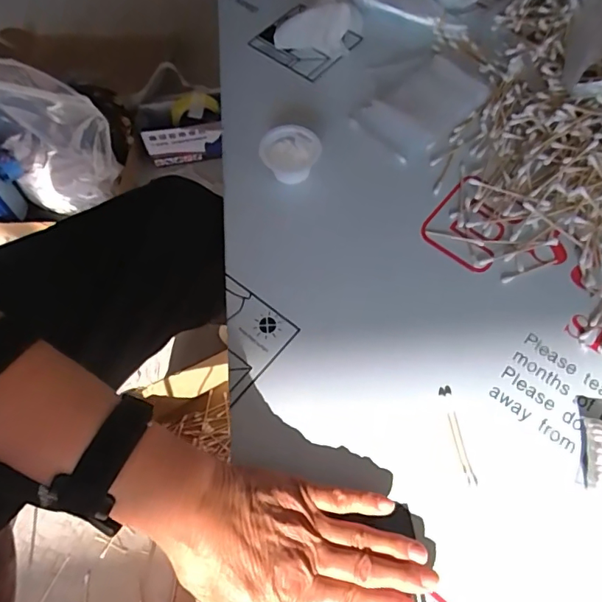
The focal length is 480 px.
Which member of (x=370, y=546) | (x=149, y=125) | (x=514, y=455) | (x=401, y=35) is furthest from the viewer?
(x=149, y=125)

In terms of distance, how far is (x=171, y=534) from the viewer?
27.5cm

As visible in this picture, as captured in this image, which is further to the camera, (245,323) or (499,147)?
(499,147)

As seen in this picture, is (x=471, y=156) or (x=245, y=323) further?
(x=471, y=156)

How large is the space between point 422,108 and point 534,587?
1.398 feet

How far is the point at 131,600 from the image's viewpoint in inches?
27.39

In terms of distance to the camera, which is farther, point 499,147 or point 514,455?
point 499,147

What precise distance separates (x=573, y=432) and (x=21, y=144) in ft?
3.163

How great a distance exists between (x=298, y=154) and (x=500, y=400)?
0.273m

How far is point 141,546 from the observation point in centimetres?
72.3

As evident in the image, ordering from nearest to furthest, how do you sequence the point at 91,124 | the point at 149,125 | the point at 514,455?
the point at 514,455
the point at 91,124
the point at 149,125

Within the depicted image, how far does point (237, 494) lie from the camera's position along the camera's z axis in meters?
0.299

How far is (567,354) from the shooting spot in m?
0.371

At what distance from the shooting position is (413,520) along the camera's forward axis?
0.326 meters

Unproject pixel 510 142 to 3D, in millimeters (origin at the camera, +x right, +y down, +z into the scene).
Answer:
(204, -153, 459)

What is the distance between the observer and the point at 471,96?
476mm

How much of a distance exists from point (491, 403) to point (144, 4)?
1137 mm

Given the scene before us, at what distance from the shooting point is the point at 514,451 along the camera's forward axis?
13.46 inches

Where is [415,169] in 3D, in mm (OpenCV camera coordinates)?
(110, -125, 457)

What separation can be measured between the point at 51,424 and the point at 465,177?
1.281 feet

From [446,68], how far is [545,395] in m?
0.349

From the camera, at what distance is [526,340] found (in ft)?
1.237

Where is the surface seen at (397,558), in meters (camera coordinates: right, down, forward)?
(0.064, 0.169, 0.304)
